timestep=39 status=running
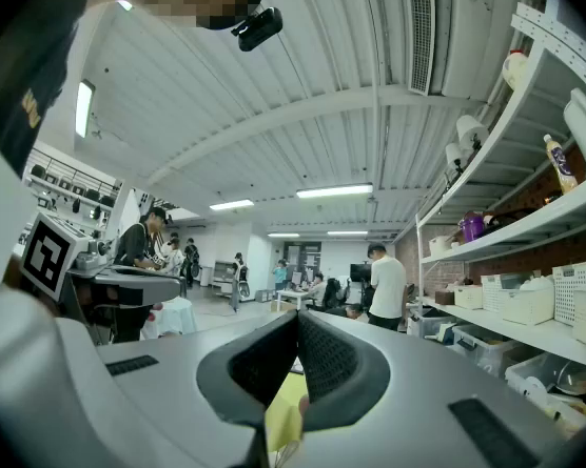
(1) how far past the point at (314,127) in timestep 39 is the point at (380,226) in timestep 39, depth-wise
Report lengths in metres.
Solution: 2.74
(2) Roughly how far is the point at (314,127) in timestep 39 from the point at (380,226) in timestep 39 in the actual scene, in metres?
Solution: 3.80
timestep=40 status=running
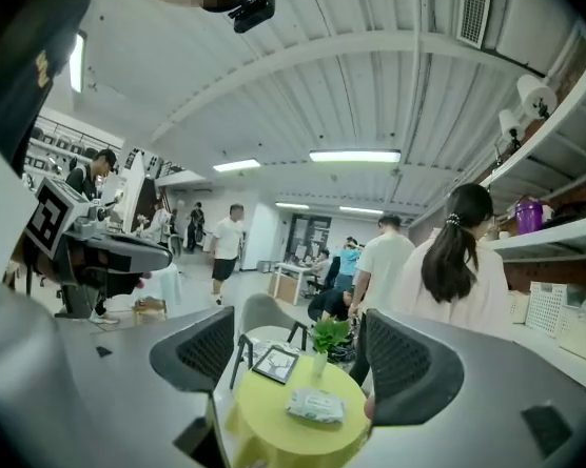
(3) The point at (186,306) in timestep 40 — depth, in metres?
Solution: 2.04
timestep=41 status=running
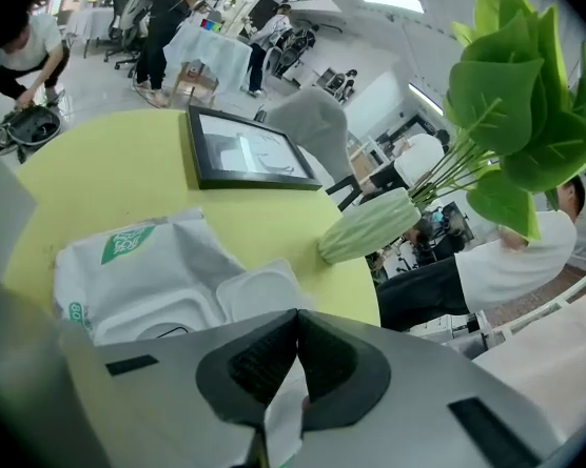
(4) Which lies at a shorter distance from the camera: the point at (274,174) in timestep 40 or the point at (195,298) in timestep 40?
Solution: point at (195,298) in timestep 40
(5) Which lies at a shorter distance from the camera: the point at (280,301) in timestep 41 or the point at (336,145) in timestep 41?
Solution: point at (280,301) in timestep 41
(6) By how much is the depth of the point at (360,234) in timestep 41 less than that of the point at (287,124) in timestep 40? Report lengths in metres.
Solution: 1.89
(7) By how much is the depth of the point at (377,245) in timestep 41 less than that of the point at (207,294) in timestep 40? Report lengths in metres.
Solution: 2.50
